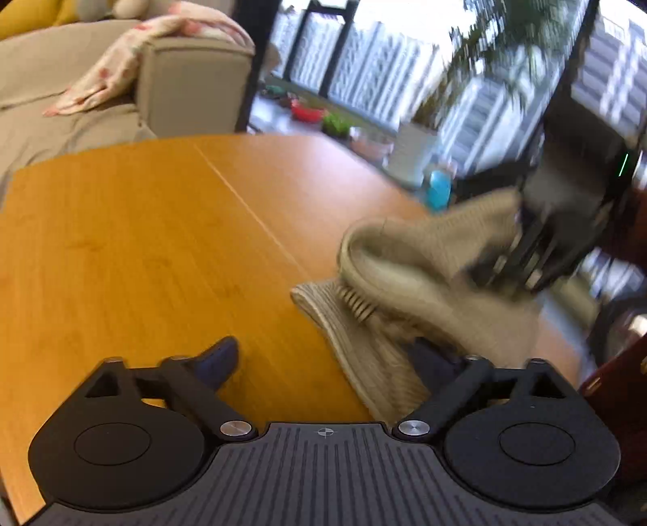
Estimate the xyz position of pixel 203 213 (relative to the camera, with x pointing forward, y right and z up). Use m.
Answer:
(0.264, -0.113, 0.051)

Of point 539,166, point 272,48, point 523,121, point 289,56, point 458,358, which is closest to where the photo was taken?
point 458,358

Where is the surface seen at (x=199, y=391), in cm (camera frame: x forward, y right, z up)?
(7.8, -3.6, -3.6)

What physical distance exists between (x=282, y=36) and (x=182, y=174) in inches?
139.53

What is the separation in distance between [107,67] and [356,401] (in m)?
0.895

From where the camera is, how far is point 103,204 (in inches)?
8.90

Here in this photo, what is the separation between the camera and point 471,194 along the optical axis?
236 millimetres

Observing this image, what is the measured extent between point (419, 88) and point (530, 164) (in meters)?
2.338

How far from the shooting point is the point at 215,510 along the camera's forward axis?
0.035m

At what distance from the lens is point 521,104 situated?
4.801ft

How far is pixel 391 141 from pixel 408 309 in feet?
7.763

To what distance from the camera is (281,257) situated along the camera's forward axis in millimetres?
253

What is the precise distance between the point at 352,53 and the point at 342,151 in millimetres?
2504

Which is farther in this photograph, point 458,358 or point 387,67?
point 387,67

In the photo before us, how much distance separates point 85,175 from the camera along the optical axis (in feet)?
0.810

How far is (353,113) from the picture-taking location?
247.9 centimetres

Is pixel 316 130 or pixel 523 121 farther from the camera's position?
pixel 316 130

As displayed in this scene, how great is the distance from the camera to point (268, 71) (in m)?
1.391

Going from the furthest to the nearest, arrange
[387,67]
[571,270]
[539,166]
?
[387,67] > [539,166] > [571,270]

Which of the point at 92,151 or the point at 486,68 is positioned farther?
the point at 486,68

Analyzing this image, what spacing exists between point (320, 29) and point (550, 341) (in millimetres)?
3282

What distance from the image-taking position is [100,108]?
1.734 ft

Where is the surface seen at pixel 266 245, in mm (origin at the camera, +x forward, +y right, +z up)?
(259, -51, 19)
